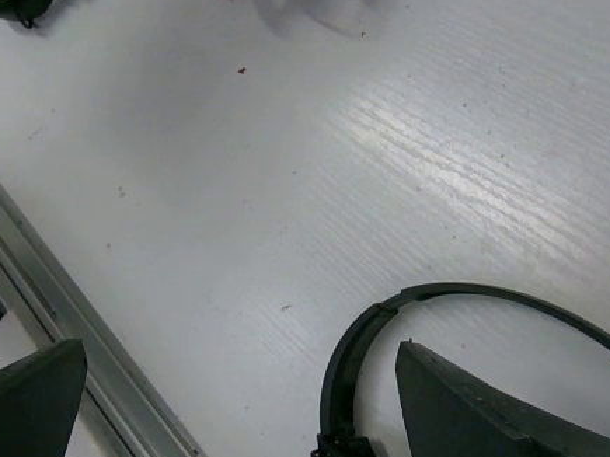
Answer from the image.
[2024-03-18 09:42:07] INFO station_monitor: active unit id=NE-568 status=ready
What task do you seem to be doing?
reaching for a black headset-like item
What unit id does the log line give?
The log line gives the unit id NE-568.
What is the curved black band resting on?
a pale, scuffed tabletop
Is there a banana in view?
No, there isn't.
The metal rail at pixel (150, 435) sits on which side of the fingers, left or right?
left
